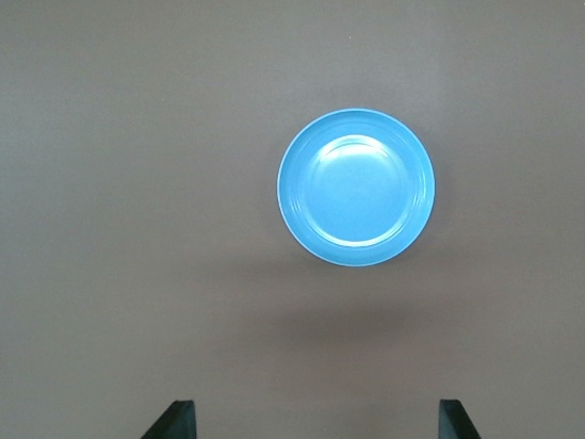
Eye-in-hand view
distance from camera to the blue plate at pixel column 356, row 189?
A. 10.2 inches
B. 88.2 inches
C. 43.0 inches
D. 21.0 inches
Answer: D
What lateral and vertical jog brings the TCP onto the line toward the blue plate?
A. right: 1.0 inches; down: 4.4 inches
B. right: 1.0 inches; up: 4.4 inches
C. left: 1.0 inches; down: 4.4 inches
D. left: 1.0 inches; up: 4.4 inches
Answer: B
